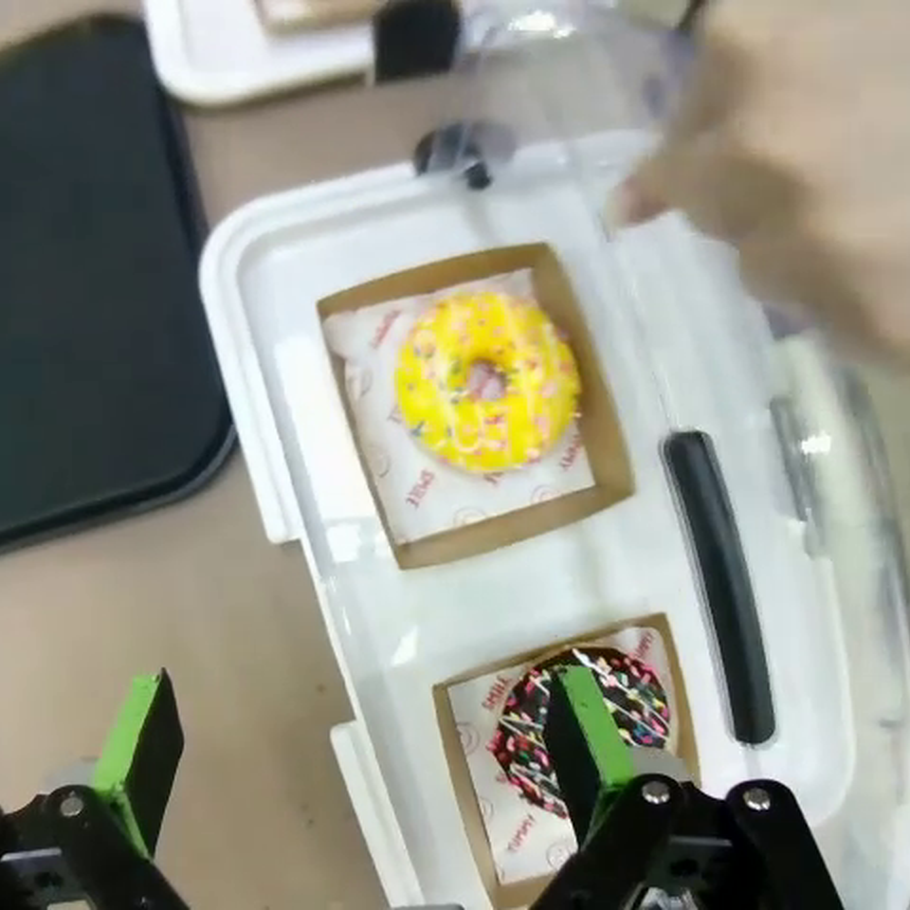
Measured across, the yellow donut comes to four inches.
The direct distance between the yellow donut at <505, 332> and the shallow brown cardboard holder at <516, 526> works out to four inches.
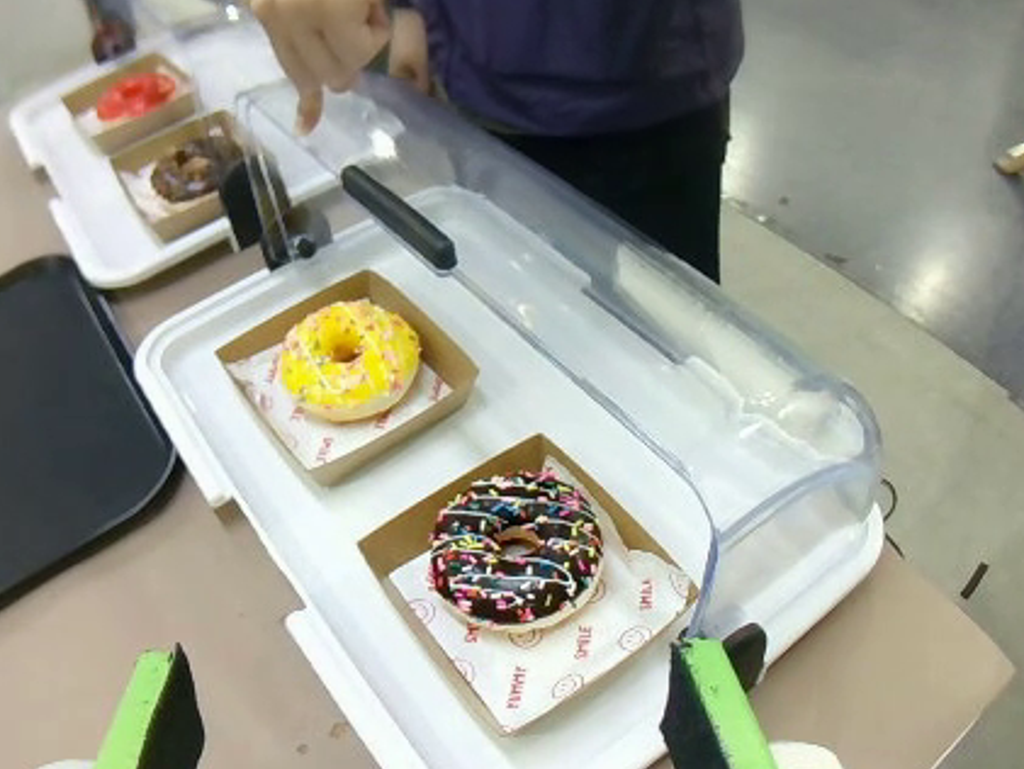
The direct distance between the shallow brown cardboard holder at <451, 363> and the yellow donut at <353, 356> works out to three inches.
